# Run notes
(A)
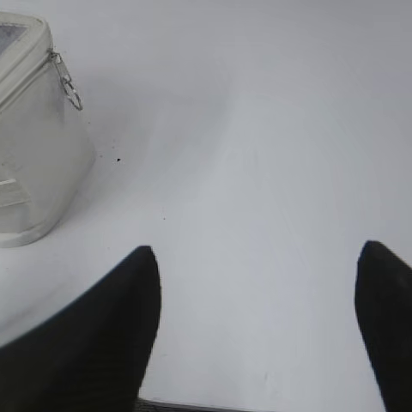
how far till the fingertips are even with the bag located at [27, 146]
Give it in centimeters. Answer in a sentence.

The gripper's remaining advance to be level with the bag located at [27, 146] is 21.5 cm.

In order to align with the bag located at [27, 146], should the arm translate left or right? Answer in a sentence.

Relative to the end effector, the bag located at [27, 146] falls on the left.

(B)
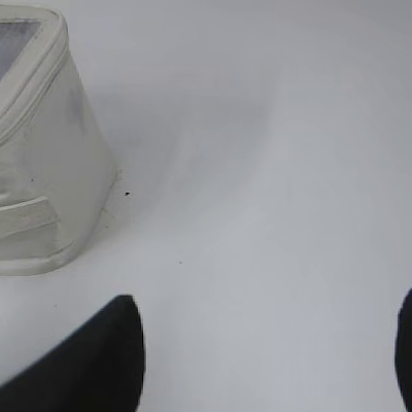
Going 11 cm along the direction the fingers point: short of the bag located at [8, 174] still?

Yes

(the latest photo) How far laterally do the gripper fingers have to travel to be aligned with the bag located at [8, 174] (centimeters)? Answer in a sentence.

The TCP must translate sideways to align with the bag located at [8, 174], by 16.2 cm left.

